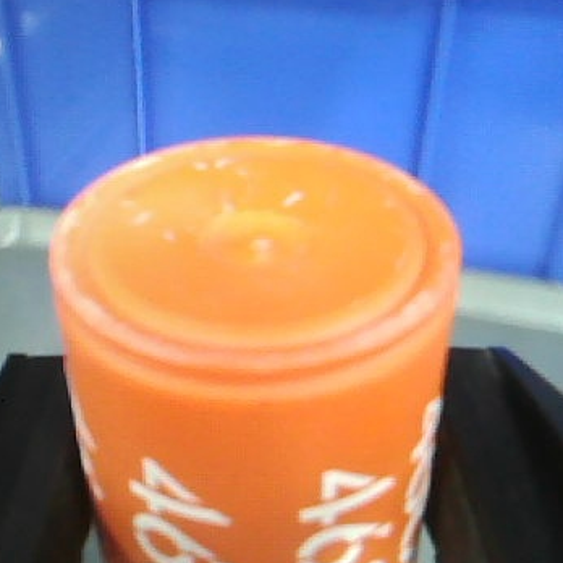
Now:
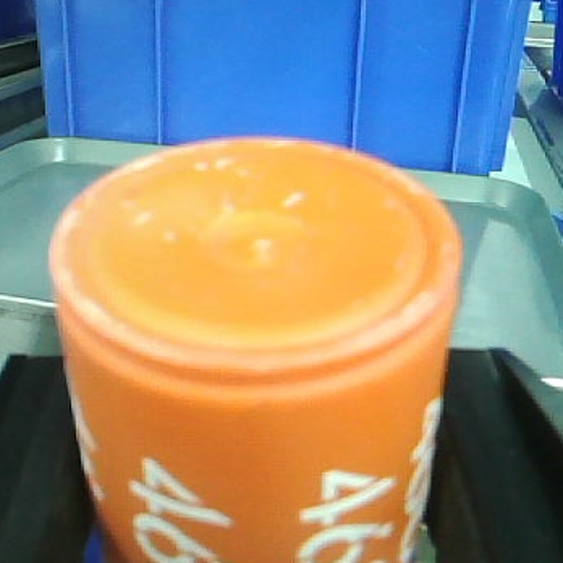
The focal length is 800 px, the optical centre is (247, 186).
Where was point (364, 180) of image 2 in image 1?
moved
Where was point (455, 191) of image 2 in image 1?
[559, 314]
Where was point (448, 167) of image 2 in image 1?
[547, 271]
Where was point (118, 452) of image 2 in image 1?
moved
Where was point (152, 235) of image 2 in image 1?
moved
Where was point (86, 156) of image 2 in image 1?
[47, 235]
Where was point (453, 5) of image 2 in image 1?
out of view
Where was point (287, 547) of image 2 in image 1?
moved
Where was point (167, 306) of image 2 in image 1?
moved
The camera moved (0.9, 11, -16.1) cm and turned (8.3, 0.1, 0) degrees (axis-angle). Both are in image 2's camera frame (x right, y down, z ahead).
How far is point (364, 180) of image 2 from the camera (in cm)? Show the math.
Same point in image 1: it moved, so can't triangulate
Estimated depth ≈ 10.2 cm
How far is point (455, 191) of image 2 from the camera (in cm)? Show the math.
Same point in image 1: (559, 314)
Lens distortion: small
With the camera's turn undone = (559, 314) rotated by (-8.3, -0.1, 0) degrees = (568, 436)
Parallax in y = 436 - 191 = 245 px
Pixels from centre = 436 - 186 = 250 px
Depth = (focal length × move down - pixels from centre × move ahead) / parallax = (800 × 11 - 250 × (-16.1)) / 245 = (8800 - (-4025)) / 245 = 12825 / 245 = 52.3 cm
